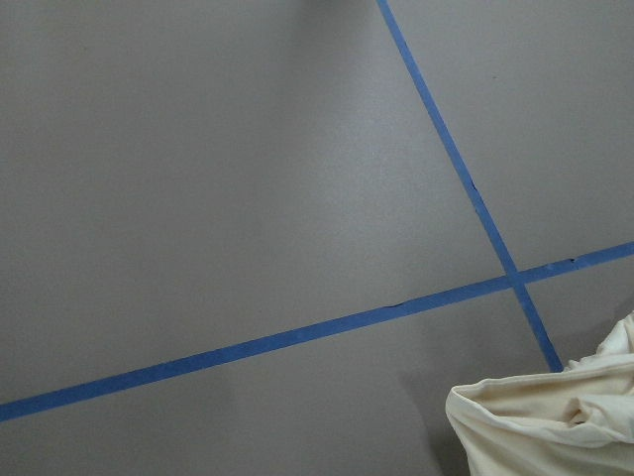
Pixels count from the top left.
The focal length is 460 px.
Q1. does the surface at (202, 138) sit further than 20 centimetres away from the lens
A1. yes

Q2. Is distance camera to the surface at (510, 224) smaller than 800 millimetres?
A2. yes

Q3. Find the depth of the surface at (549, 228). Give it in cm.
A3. Depth: 36.5 centimetres.

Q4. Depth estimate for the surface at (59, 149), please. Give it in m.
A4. Maybe 0.352 metres.

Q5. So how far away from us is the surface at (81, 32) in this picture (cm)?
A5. Roughly 40.0 centimetres from the viewpoint.

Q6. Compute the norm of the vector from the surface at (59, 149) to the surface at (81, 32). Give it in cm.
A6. About 12.2 centimetres.

